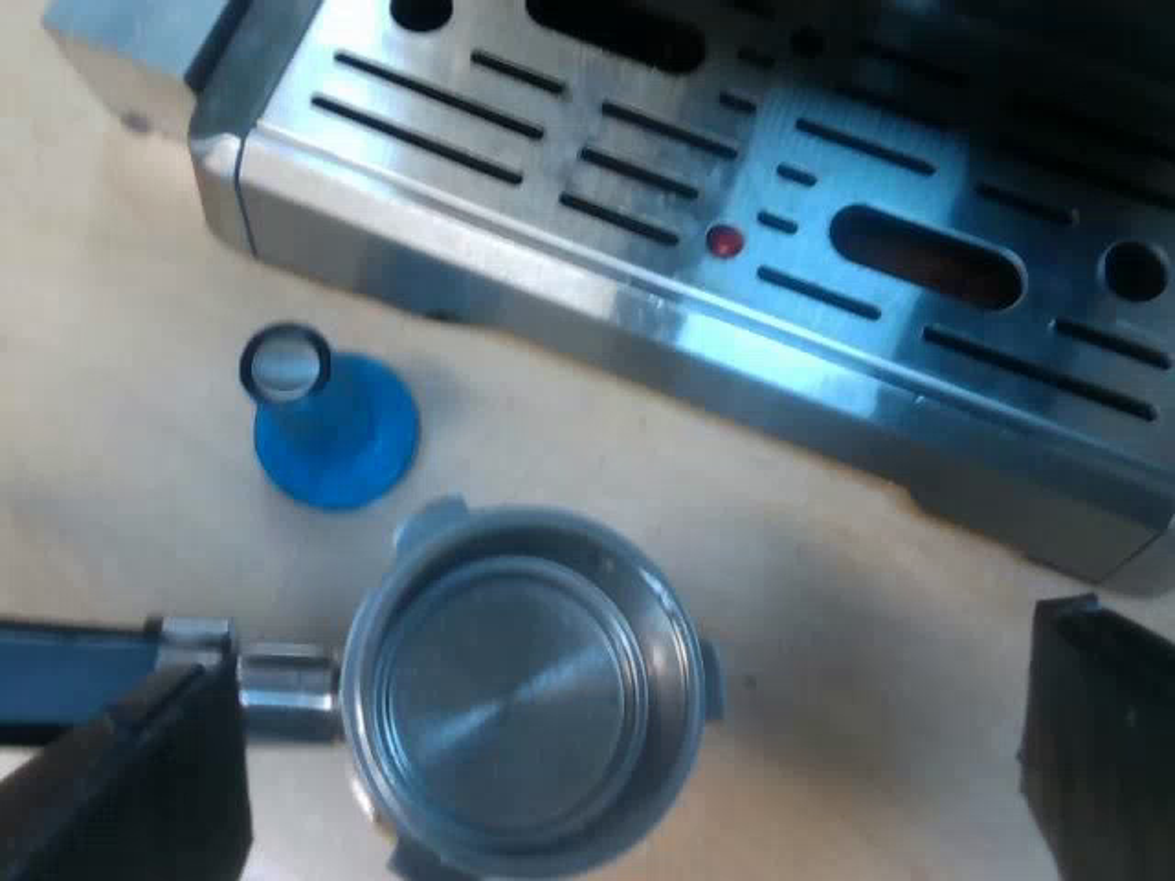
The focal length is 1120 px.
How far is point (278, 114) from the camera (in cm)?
32.5
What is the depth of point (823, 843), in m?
0.330
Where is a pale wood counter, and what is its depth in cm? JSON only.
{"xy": [111, 423], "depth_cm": 36.0}
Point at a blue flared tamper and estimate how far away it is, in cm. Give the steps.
Pixel: (335, 437)
Endpoints: (286, 495), (354, 352)
Apparent size = √((354 - 286)² + (495 - 352)²) = 158 px
Real size ≈ 4.9 cm
Distance from the camera = focal length × real size / apparent size = 1120 × 4.9 / 158 = 34.7 cm
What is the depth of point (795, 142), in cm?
32.5
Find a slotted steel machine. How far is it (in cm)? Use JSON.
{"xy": [733, 239], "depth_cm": 31.8}
